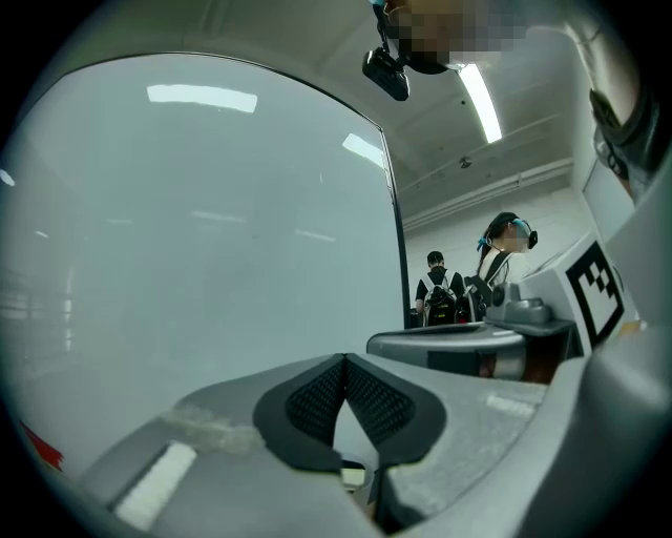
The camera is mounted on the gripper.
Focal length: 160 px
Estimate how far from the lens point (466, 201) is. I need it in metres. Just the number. 2.303
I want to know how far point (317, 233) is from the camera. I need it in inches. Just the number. 8.2
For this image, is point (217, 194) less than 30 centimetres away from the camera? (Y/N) Y
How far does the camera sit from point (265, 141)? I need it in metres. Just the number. 0.179
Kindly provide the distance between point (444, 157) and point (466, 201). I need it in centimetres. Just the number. 88.9
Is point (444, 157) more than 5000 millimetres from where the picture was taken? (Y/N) N
